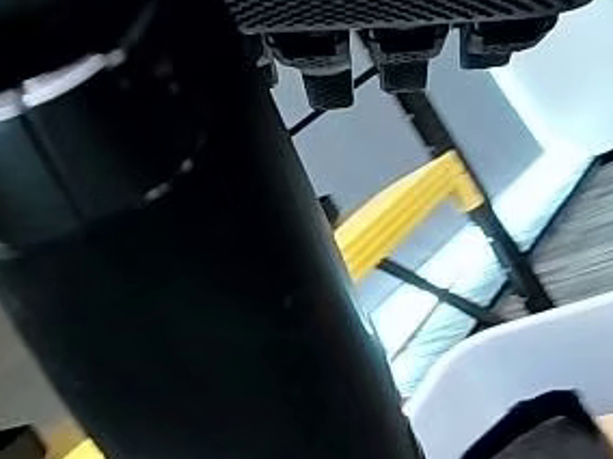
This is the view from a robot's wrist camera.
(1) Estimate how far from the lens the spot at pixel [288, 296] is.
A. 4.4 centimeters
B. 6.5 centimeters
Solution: B. 6.5 centimeters
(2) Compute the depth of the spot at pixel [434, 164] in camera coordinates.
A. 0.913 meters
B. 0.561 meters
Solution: A. 0.913 meters
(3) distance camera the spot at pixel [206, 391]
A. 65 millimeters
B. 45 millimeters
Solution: A. 65 millimeters
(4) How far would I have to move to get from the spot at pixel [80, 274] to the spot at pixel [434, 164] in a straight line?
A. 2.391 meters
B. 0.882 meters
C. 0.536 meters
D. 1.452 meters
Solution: B. 0.882 meters
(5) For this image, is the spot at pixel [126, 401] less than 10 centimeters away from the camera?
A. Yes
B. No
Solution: A. Yes
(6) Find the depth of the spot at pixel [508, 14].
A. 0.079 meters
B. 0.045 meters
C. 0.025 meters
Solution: A. 0.079 meters
